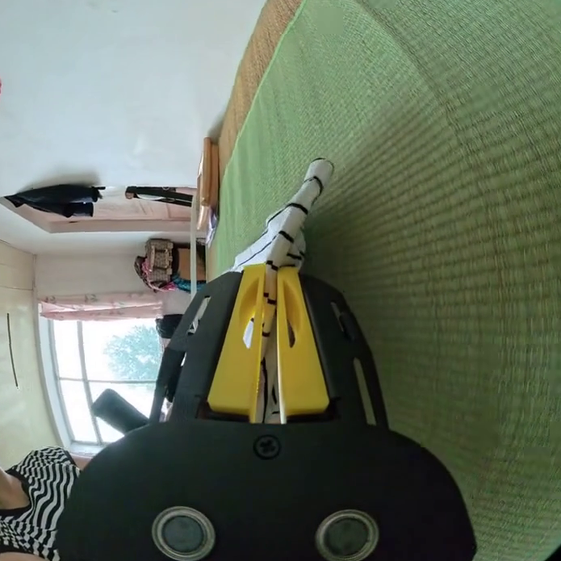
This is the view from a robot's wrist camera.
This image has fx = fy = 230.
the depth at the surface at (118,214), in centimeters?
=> Maybe 169.0 cm.
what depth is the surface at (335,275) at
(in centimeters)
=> Somewhere near 20.2 cm.
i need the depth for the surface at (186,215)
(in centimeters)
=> Depth: 195.4 cm.
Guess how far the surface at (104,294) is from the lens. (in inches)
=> 99.8 in from the camera.
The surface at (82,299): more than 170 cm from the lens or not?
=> yes
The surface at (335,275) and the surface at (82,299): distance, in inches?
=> Approximately 138.1 in.
